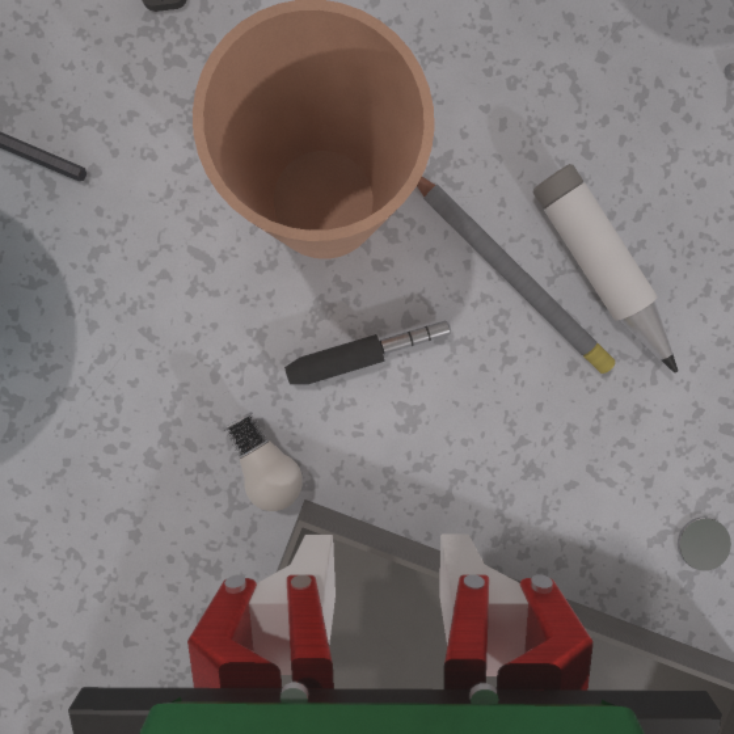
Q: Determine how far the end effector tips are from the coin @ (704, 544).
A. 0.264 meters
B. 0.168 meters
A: B
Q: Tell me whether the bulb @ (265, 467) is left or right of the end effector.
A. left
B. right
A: A
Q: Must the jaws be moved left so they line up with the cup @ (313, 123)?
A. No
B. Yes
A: B
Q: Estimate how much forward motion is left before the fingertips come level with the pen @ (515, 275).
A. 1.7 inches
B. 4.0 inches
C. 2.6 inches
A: B
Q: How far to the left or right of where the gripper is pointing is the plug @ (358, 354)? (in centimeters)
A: left by 1.1 centimeters
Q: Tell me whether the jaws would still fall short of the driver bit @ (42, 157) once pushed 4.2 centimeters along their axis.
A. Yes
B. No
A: A
